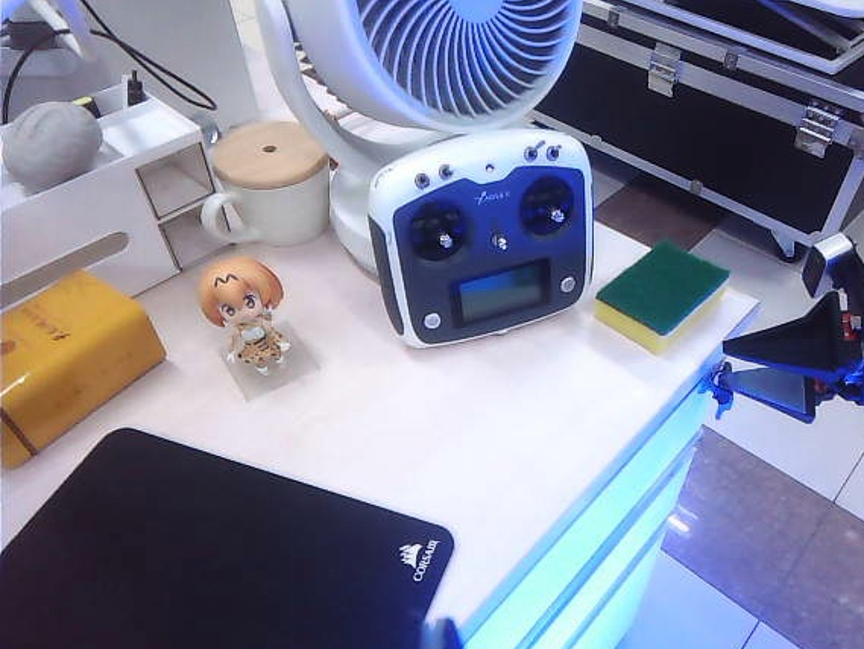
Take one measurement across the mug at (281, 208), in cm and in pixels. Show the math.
Real span ≈ 11.2 cm
Endpoints: (203, 221), (328, 201)
Apparent span = √((328 - 203)² + (221 - 201)²) = 127 px
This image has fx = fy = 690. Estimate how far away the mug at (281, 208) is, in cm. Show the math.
Depth = focal length × real span / apparent span = 690 × 11.2 / 127 = 60.9 cm
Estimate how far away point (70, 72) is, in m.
0.638
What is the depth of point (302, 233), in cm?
66.2
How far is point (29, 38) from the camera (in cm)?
60.0
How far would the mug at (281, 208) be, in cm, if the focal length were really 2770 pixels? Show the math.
Depth = focal length × real span / apparent span = 2770 × 11.2 / 127 = 244.3 cm
